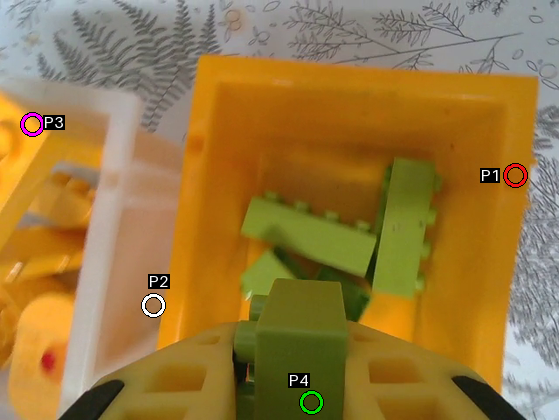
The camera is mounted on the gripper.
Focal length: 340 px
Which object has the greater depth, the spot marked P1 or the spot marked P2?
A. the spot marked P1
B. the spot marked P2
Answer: B.
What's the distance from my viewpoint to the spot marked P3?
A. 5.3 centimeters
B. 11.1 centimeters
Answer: B.
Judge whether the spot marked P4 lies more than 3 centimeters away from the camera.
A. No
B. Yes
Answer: B.
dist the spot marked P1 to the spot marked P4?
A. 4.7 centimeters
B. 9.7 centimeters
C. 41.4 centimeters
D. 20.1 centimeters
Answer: B.
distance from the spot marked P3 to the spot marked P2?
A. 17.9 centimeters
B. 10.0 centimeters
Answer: B.
